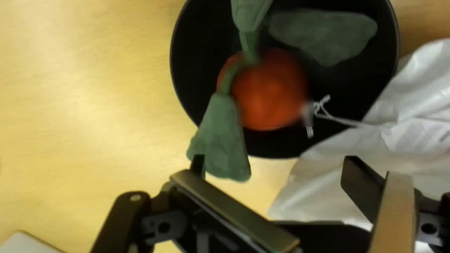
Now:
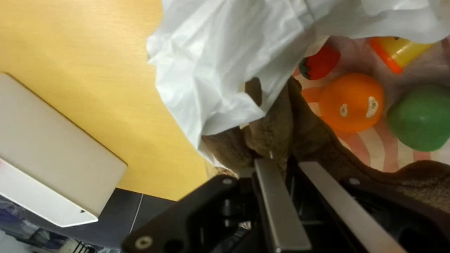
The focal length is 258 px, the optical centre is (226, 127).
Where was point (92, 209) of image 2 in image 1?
out of view
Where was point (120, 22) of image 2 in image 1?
[138, 169]
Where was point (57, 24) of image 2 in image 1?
[75, 181]
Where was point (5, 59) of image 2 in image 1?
[23, 219]
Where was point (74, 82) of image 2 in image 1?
[93, 229]
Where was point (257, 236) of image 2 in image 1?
on the gripper
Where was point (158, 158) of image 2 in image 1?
out of view
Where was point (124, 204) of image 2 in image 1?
out of view
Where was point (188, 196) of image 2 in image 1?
on the gripper
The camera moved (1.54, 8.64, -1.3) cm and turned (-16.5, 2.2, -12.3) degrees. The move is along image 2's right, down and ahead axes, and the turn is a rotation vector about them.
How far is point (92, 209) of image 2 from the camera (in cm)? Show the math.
Same point in image 1: out of view, so can't triangulate
Estimated depth ≈ 64.7 cm
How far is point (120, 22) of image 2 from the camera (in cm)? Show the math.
Same point in image 1: (138, 169)
Lens distortion: small
Without the rotation = (138, 169) rotated by (16.5, -2.2, 12.3) degrees = (127, 74)
Parallax in y = 74 − 22 = 52 px
Pixels from centre = 74 − 127 = -53 px
Depth = (focal length × move down − pixels from centre × move ahead) ÷ parallax = (258 × 8.64 − (-53) × (-1.3)) ÷ 52 = (2229.12 − 68.9) ÷ 52 = 2160.22 ÷ 52 = 41.5 cm
